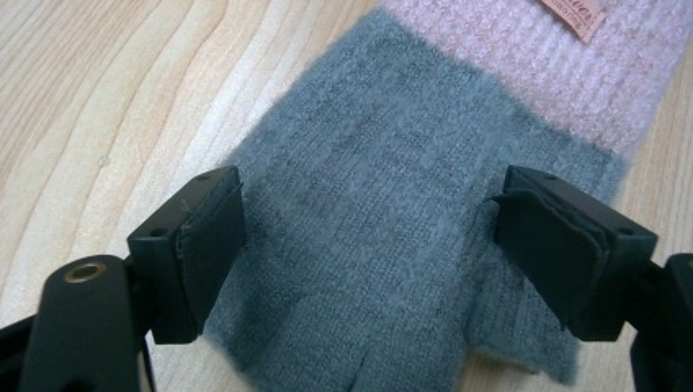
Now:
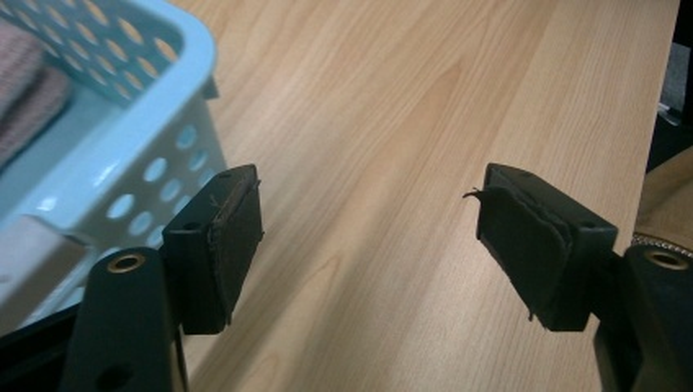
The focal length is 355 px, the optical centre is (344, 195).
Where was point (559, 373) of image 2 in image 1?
out of view
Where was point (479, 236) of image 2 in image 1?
on the gripper
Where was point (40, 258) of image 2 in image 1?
out of view
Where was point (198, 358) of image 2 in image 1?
out of view
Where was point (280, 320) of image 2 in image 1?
out of view
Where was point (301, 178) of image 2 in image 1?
out of view
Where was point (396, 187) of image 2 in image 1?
out of view
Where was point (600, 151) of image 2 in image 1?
out of view
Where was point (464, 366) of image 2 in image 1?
out of view
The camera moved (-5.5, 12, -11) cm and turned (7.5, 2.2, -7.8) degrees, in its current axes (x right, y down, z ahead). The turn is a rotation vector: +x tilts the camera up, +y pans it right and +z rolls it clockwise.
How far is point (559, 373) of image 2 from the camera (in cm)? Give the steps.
Match in image 1: out of view, so can't triangulate
Depth by eye ~ 14.6 cm
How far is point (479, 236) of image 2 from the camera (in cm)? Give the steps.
Match in image 1: it moves with the camera, so can't triangulate
Depth by eye ~ 10.6 cm
